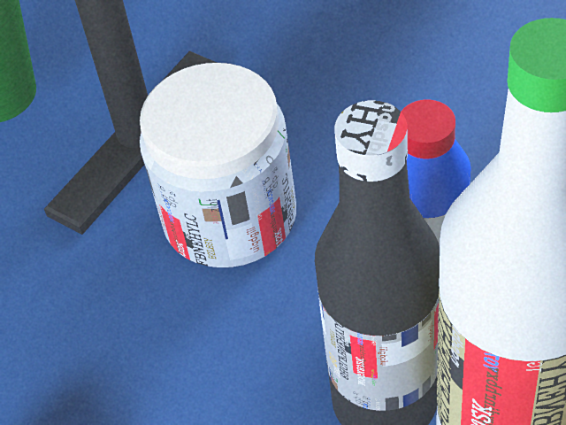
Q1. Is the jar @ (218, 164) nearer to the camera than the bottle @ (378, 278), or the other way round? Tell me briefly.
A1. That would be the bottle.

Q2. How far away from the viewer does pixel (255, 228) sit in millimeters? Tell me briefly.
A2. 718 millimeters, roughly.

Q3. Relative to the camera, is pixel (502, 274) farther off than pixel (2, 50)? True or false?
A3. False.

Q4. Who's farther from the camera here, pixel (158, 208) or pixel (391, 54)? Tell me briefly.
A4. It's pixel (391, 54).

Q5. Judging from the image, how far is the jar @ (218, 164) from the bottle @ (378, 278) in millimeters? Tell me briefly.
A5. Just about 155 millimeters.

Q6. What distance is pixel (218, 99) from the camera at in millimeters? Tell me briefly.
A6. 696 millimeters or so.

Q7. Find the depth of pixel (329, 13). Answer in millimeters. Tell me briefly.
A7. Somewhere near 875 millimeters.

